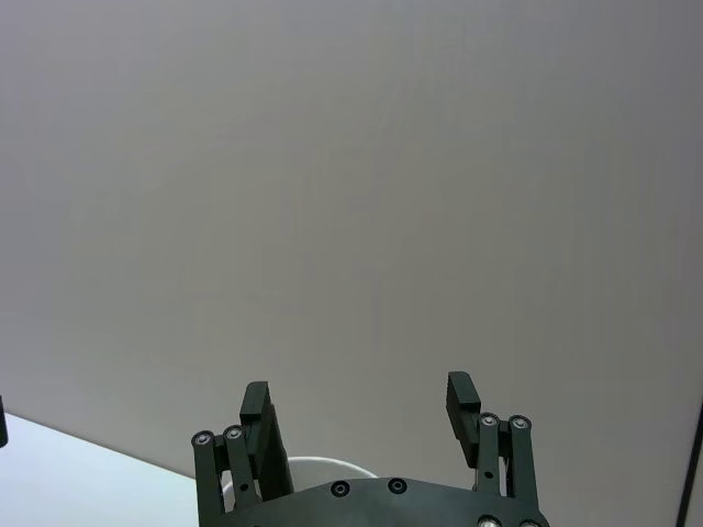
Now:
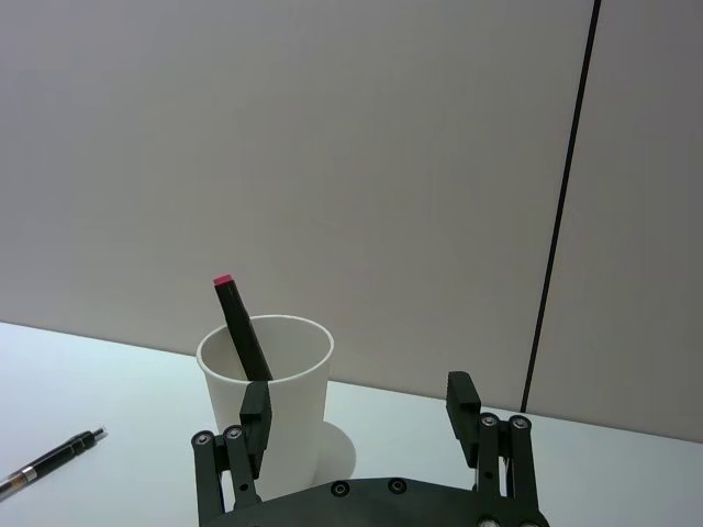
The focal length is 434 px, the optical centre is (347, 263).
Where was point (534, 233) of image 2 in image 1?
[687, 381]
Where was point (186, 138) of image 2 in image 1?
[238, 217]
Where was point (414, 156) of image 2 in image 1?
[521, 263]
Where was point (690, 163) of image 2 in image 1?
out of view
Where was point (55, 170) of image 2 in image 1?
[87, 239]
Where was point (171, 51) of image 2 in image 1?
[239, 121]
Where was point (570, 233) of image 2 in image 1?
out of view
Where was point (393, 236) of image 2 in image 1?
[483, 362]
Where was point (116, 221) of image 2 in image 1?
[141, 302]
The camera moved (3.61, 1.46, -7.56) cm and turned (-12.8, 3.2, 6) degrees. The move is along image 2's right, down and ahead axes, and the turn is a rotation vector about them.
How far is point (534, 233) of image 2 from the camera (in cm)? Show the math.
Same point in image 1: (687, 381)
Lens distortion: small
Without the rotation = (687, 381) rotated by (12.8, -3.2, -6) degrees = (647, 247)
Disparity in x = 647 - 534 = 113 px
Pixels from centre = 647 - 347 = 300 px
Depth = (focal length · move right - pixels from centre · move ahead) / disparity = (434 · 3.61 - 300 · (-7.56)) / 113 = (1566.74 - (-2268)) / 113 = 3834.74 / 113 = 33.9 cm
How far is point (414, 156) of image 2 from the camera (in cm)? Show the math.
Same point in image 1: (521, 263)
Lens distortion: small
Without the rotation = (521, 263) rotated by (12.8, -3.2, -6) degrees = (492, 148)
Disparity in x = 492 - 414 = 78 px
Pixels from centre = 492 - 347 = 145 px
Depth = (focal length · move right - pixels from centre · move ahead) / disparity = (434 · 3.61 - 145 · (-7.56)) / 78 = (1566.74 - (-1096.2)) / 78 = 2662.94 / 78 = 34.1 cm
